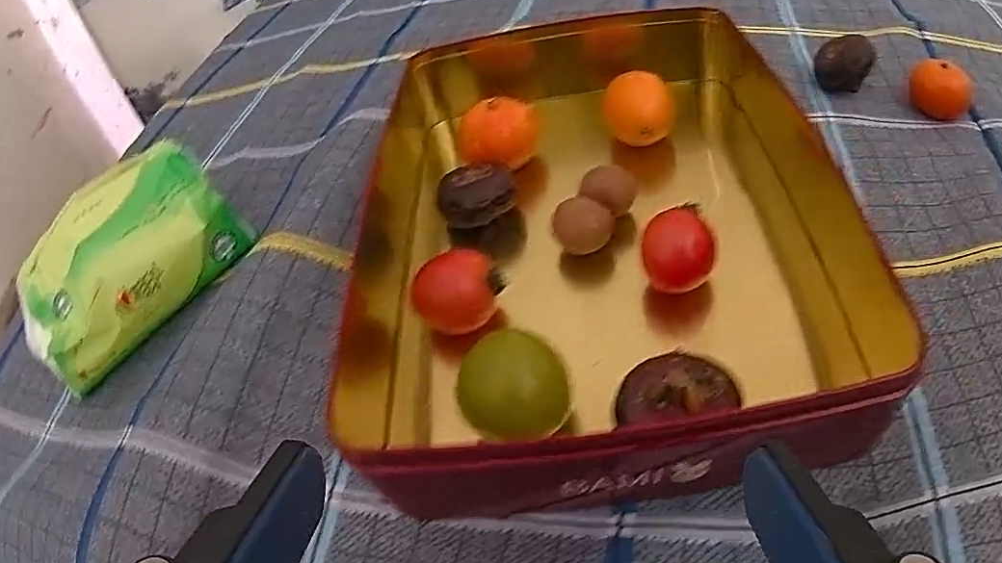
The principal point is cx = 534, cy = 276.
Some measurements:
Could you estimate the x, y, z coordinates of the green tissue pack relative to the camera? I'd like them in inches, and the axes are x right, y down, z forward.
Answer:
(-7.7, -1.0, 9.8)
